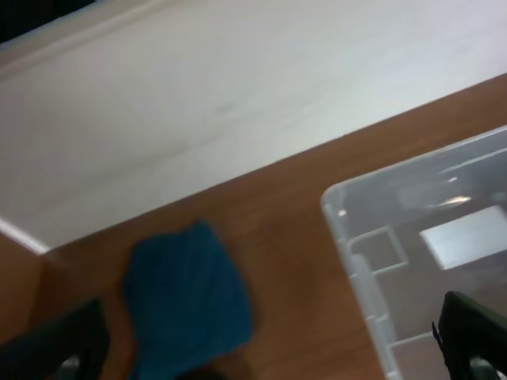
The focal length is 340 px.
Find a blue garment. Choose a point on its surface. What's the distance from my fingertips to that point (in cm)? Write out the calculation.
Where the fingertips would meet: at (273, 312), depth ≈ 9.5 cm
Blue garment: at (185, 293), depth ≈ 55.2 cm
Forward = object depth - fingertip depth = 55.2 - 9.5 = 45.7 cm
Right of the fingertips ≈ -14.7 cm
Down from the fingertips ≈ 13.2 cm
Distance = √(forward² + right² + down²) = √(45.7² + (-14.7)² + 13.2²) = 49.8 cm
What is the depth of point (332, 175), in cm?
67.5
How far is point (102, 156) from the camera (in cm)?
64.2
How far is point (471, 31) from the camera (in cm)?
62.7
